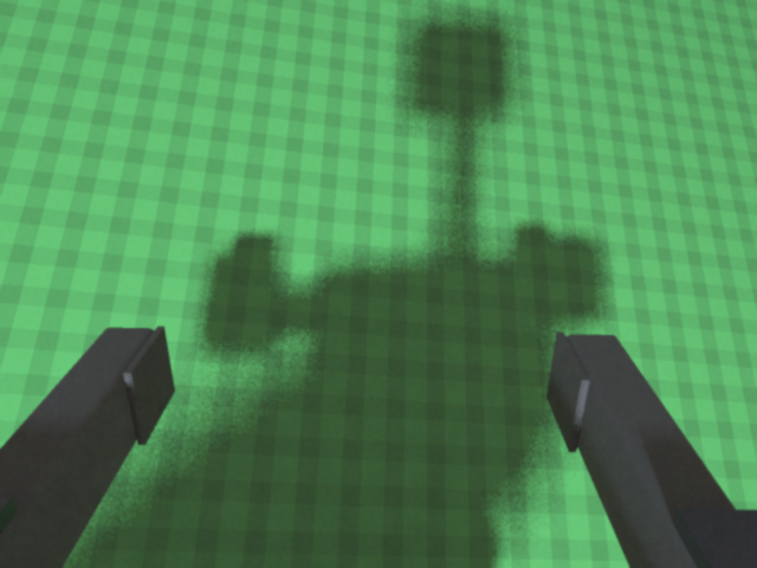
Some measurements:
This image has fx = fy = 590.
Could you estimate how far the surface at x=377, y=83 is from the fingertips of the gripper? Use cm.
19.3
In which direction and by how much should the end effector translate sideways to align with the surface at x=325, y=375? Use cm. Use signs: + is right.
-1.8
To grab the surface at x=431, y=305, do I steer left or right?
right
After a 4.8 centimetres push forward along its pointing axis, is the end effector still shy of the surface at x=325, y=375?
yes
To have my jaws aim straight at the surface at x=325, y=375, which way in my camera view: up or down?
down
